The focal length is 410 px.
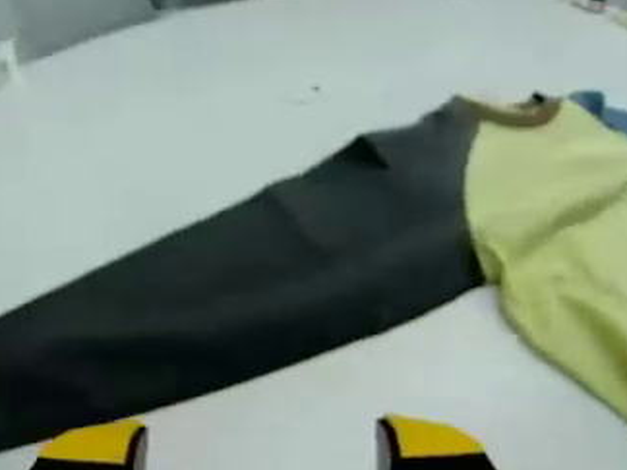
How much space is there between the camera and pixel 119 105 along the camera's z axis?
415mm

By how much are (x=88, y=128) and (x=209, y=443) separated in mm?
359

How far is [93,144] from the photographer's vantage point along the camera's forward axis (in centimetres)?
35.0

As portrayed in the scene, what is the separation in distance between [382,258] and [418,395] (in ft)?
0.263

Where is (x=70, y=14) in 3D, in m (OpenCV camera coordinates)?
(-0.738, -0.716, 0.997)

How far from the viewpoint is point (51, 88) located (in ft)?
1.661

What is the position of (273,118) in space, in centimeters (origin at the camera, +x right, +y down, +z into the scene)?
(-3.4, -10.5, 36.0)

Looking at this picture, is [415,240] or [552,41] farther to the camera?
[552,41]

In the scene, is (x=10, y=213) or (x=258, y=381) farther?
(x=10, y=213)

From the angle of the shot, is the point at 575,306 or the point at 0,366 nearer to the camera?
the point at 0,366

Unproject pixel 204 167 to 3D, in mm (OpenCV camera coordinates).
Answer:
(-83, -53, 306)

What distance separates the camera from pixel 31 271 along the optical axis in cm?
22.7

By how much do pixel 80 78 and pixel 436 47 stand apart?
1.726 ft

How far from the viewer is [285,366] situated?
0.184 m

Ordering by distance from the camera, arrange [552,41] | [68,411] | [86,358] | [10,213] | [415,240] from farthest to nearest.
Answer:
[552,41] → [10,213] → [415,240] → [86,358] → [68,411]

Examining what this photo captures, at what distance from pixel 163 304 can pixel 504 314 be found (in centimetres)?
18.2

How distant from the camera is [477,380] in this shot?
0.574 ft

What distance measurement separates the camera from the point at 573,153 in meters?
0.303

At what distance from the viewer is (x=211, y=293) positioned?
211 mm

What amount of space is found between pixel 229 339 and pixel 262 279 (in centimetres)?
4.0

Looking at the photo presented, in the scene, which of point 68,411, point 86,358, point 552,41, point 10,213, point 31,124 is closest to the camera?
point 68,411

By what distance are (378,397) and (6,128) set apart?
53.3cm

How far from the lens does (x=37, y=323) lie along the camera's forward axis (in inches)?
7.50
